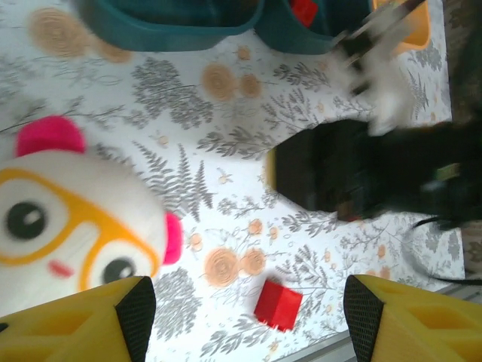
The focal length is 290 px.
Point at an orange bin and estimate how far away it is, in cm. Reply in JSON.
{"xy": [417, 41], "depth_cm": 47.1}
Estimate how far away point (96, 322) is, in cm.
6.3
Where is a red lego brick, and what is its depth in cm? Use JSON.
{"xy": [276, 309], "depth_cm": 29.7}
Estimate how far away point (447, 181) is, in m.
0.152
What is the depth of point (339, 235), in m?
0.408
